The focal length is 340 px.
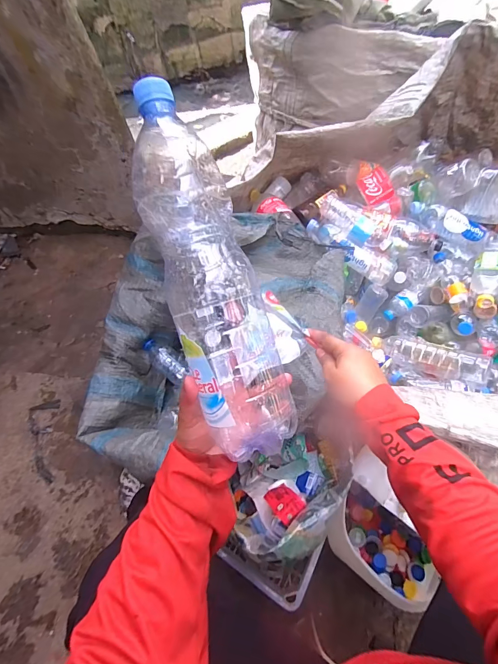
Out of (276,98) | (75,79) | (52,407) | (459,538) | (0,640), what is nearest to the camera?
(459,538)

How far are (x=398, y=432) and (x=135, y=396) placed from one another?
0.630m

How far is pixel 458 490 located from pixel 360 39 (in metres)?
1.376

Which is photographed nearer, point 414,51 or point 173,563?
point 173,563

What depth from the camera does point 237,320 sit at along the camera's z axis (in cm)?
37.4

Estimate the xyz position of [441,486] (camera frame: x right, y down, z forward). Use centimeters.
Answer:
(17.7, 14.0, 30.2)

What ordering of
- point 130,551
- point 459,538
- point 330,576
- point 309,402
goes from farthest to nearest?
point 330,576
point 309,402
point 130,551
point 459,538

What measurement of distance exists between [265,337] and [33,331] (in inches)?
56.67

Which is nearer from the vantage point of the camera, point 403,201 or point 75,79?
point 403,201

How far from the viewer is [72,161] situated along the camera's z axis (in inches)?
59.84

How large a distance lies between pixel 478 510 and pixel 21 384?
43.54 inches

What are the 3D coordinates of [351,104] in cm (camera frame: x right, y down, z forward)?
(40.4, -88.7, 125.0)

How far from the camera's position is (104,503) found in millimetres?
809

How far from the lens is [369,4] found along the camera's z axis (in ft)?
3.570

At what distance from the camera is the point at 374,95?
118.5 centimetres

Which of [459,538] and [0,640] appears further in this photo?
[0,640]

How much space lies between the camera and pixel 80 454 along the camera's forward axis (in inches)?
34.31

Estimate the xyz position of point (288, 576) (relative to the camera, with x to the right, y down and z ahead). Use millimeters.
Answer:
(105, 600, 862)

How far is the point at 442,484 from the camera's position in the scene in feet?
0.991

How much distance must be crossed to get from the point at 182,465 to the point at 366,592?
2.516ft

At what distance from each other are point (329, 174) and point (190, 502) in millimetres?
1047

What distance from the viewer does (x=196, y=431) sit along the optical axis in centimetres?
33.2

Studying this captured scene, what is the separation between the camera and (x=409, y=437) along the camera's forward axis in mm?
323
